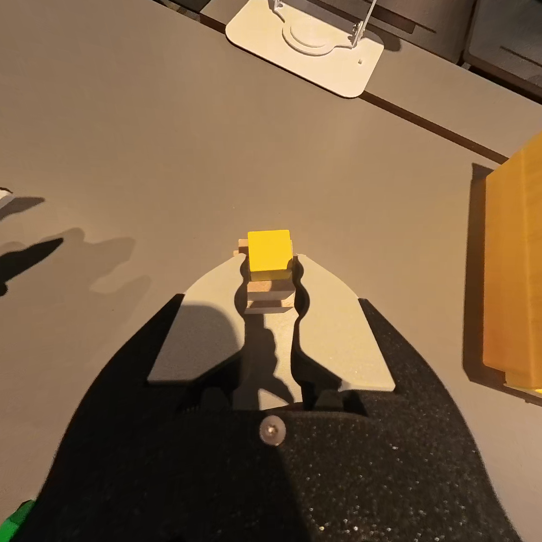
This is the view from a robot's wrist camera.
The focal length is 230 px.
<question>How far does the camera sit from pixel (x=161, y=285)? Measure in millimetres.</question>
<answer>Somewhere near 230 millimetres.</answer>
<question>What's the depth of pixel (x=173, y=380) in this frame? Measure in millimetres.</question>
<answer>It's roughly 62 millimetres from the lens.</answer>
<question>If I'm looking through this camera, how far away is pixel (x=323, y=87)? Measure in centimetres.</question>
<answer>33.5 centimetres from the camera.</answer>
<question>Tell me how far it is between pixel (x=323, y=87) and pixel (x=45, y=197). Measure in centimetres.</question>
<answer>Straight line: 38.1 centimetres.</answer>
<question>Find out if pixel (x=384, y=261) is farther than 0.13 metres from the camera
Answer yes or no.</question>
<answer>yes</answer>
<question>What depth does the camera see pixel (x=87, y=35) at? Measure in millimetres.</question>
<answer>Estimated at 306 millimetres.</answer>
